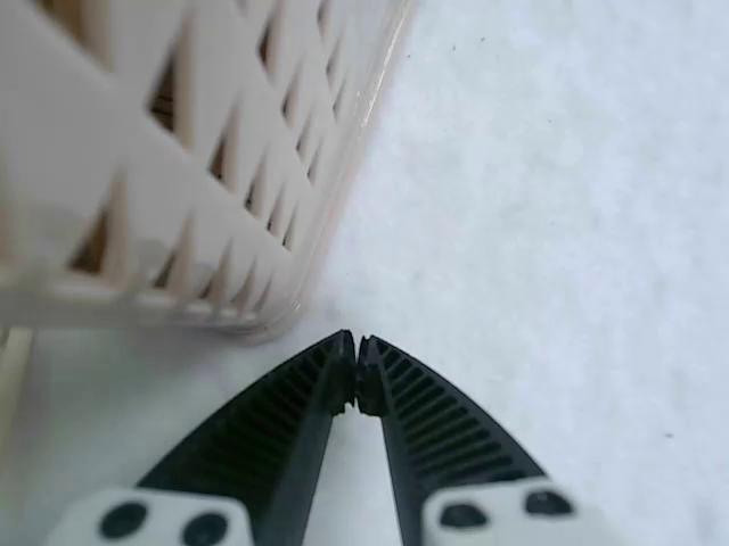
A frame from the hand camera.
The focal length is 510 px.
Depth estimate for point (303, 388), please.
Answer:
~105 mm.
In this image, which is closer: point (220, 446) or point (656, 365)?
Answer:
Point (220, 446).
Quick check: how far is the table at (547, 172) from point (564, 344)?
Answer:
~49 mm.
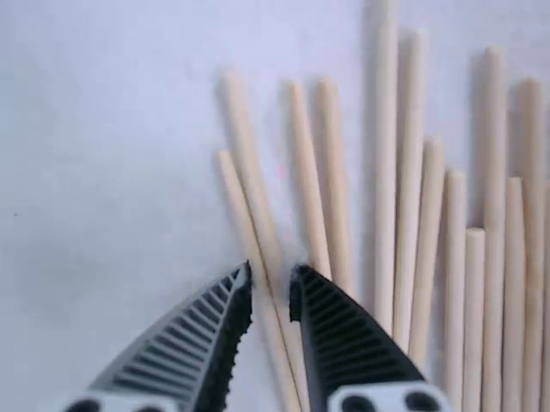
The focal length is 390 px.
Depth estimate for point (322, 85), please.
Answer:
~110 mm.
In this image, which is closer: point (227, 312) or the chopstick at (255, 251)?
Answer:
Point (227, 312).
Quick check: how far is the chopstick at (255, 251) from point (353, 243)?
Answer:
~31 mm.
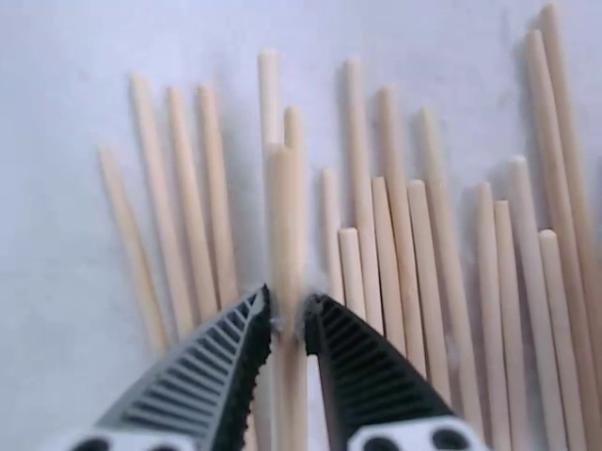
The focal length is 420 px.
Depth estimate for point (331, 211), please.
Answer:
~136 mm.
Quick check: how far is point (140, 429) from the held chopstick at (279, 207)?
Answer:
~73 mm.
